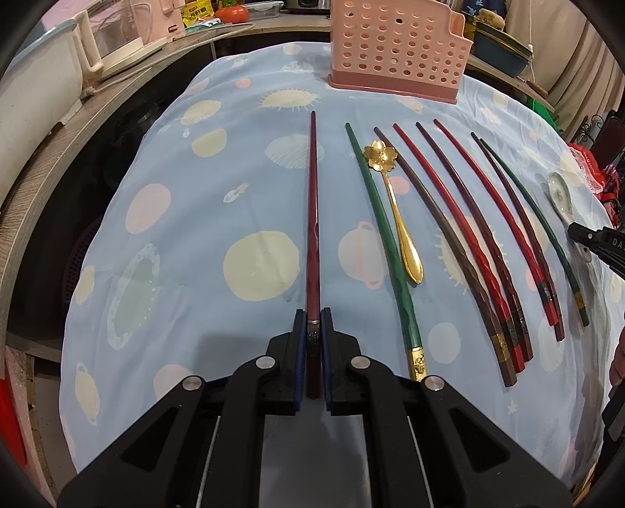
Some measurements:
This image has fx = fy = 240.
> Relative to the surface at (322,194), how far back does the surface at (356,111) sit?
51 mm
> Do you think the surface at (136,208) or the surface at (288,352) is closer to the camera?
The surface at (288,352)
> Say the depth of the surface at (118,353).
106 mm
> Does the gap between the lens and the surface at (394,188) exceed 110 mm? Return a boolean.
True
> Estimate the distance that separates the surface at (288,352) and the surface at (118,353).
121 mm
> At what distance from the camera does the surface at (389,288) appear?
134 mm
